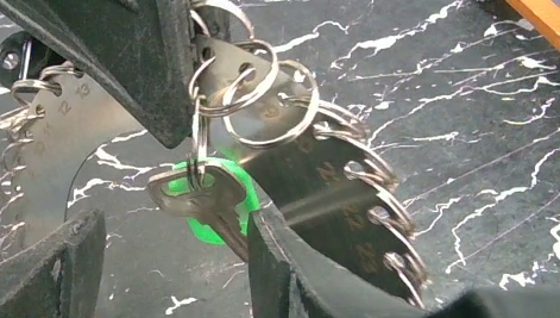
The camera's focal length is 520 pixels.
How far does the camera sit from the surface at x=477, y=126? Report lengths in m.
0.335 metres
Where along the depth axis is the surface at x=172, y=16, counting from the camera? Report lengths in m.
0.115 metres
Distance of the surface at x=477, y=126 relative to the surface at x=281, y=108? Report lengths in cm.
24.7 centimetres
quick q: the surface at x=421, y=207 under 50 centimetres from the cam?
yes
